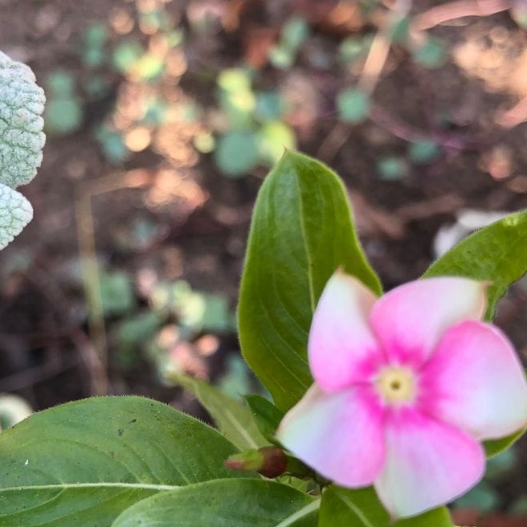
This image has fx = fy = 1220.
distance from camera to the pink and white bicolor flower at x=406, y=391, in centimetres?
19.1 centimeters.
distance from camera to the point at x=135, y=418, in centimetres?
23.0 centimeters.
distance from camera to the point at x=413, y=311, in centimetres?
18.8 centimeters.
